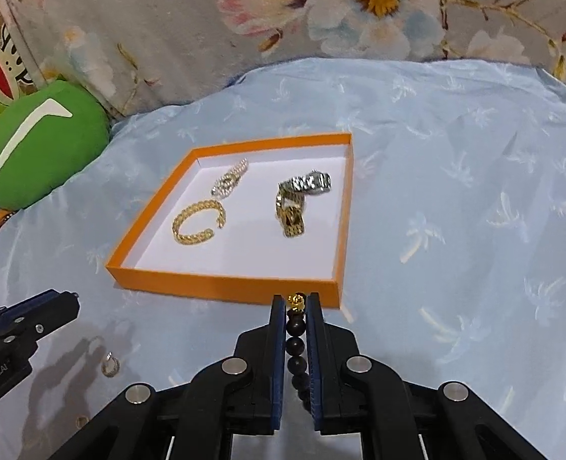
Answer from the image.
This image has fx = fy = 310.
**Which of the surface at <277, 127> and the surface at <210, 297> is at the front, depth-wise?**
surface at <210, 297>

**What's the range from the camera to the surface at <214, 312>? Use inches. A rough figure will do. Leave out the unit.**
9

**camera-to-surface at <62, 237> minus camera-to-surface at <344, 179>? Use inches. A rough figure will do. Leave out the unit.**
2

**Tell me the distance from the viewpoint to the surface at <280, 97>. Use inches. A rough figure will do. Leave out the unit.**
18

